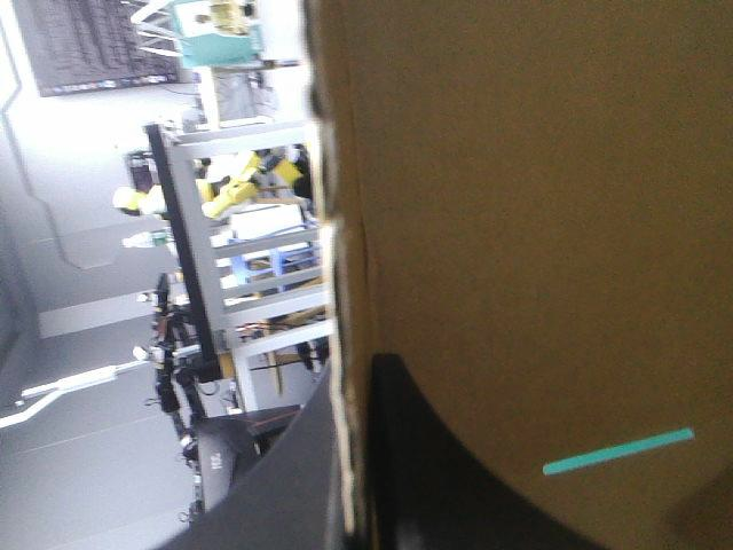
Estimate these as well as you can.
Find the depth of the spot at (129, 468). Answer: about 2.94 meters
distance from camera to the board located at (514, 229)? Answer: about 0.17 meters
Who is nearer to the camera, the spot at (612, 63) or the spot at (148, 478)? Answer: the spot at (612, 63)
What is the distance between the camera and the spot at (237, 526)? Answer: about 0.06 meters
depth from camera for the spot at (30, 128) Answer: about 3.43 meters
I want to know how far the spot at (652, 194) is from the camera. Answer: about 0.17 meters
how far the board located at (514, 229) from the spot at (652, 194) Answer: about 0.05 meters
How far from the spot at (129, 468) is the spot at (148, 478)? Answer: about 0.14 meters
